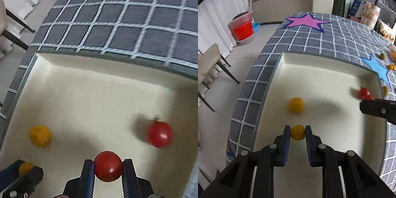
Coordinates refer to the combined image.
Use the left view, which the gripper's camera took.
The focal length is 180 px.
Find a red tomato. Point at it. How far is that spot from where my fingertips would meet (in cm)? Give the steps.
Where the fingertips would meet: pixel (108, 169), depth ≈ 12.9 cm
Red tomato: pixel (108, 166), depth ≈ 11.0 cm
Ahead = object depth - fingertip depth = 11.0 - 12.9 = -1.9 cm
Right of the fingertips ≈ 0.0 cm
Down from the fingertips ≈ -0.8 cm
Straight-line distance = sqrt(ahead^2 + right^2 + down^2) = sqrt((-1.9)^2 + 0.0^2 + (-0.8)^2) = 2.1 cm
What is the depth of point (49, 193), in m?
0.19
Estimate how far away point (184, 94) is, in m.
0.16
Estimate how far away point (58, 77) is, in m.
0.22
